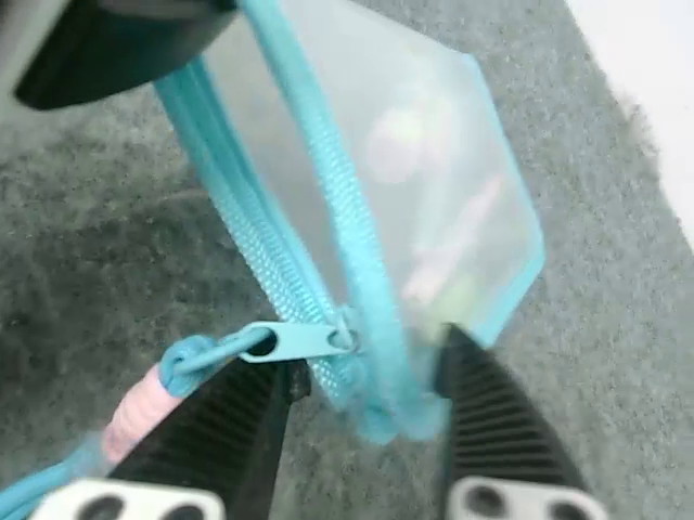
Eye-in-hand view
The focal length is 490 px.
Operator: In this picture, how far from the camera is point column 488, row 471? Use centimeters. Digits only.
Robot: 8.1
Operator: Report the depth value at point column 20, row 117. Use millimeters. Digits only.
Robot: 177
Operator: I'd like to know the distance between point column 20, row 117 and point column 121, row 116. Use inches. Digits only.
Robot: 1.3
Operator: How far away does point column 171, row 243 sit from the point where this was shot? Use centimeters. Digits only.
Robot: 19.0
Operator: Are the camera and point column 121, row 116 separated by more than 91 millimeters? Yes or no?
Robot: yes
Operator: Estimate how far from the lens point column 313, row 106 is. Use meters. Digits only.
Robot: 0.106
